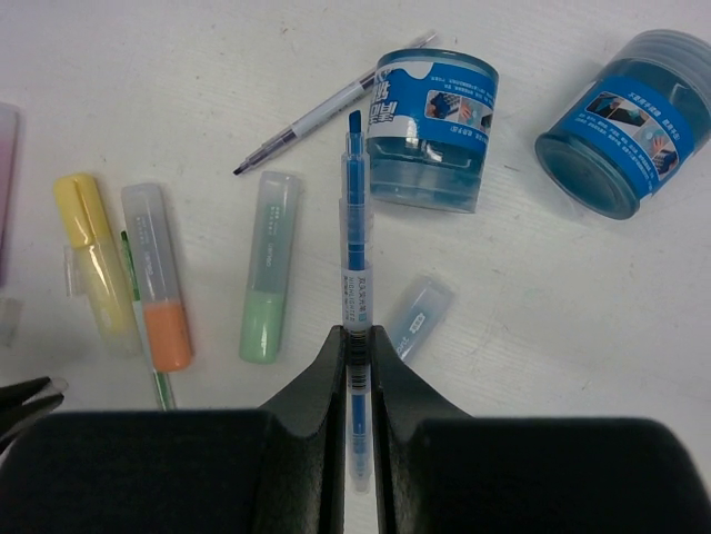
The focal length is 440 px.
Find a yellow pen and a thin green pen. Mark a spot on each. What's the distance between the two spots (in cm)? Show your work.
Yellow pen: pixel (78, 197), depth ≈ 26.3 cm
Thin green pen: pixel (161, 381), depth ≈ 28.9 cm
Offset across the image ≈ 12.4 cm
Depth offset = 28.9 - 26.3 = 2.6 cm
Total distance = sqrt(offset across the image^2 + depth offset^2) = sqrt(12.4^2 + 2.6^2) = 12.7 cm
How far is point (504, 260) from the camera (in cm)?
27.2
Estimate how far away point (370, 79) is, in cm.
25.6
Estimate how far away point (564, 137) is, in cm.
21.4
